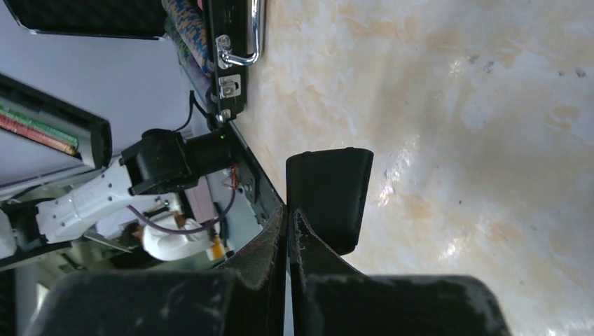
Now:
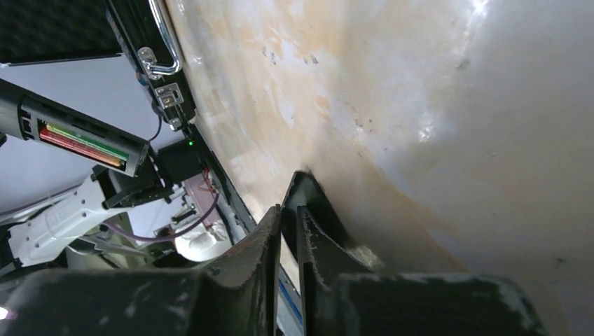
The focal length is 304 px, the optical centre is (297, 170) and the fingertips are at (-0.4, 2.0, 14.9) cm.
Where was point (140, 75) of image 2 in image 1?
[206, 62]
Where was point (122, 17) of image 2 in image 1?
[213, 3]
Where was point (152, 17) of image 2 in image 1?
[244, 6]
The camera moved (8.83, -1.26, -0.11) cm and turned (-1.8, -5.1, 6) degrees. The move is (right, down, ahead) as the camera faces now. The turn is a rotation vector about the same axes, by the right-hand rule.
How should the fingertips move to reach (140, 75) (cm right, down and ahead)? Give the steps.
Same point in image 1: (206, 62)
Lens distortion: small
Corrected for the turn = (206, 62) rotated by (1.8, 5.1, -6) degrees = (223, 62)
Disparity in x = 223 - 140 = 83 px
Pixels from centre = 223 - 297 = -74 px
Depth = (focal length * move right - pixels from centre * move ahead) / disparity = (304 * 8.83 - (-74) * (-0.11)) / 83 = (2684.32 - 8.14) / 83 = 2676.18 / 83 = 32.2 cm
Right of the camera ~ -16.8 cm
Down from the camera ~ -10.2 cm
From the fingertips = (right, down, depth) - fingertips = (-16.8, -10.2, 32.2) - (-0.4, 2.0, 14.9) = (-16.4, -12.2, 17.3) cm
Would the fingertips close on that exact spot? no
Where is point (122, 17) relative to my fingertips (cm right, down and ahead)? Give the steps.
Same point in image 1: (213, 3)
Lens distortion: small
Corrected for the turn = (213, 3) rotated by (1.8, 5.1, -6) degrees = (223, 3)
Disparity in x = 223 - 122 = 101 px
Pixels from centre = 223 - 297 = -74 px
Depth = (focal length * move right - pixels from centre * move ahead) / disparity = (304 * 8.83 - (-74) * (-0.11)) / 101 = (2684.32 - 8.14) / 101 = 2676.18 / 101 = 26.5 cm
Right of the camera ~ -15.5 cm
Down from the camera ~ -13.5 cm
From the fingertips = (right, down, depth) - fingertips = (-15.5, -13.5, 26.5) - (-0.4, 2.0, 14.9) = (-15.1, -15.5, 11.6) cm
Would the fingertips close on that exact spot? no
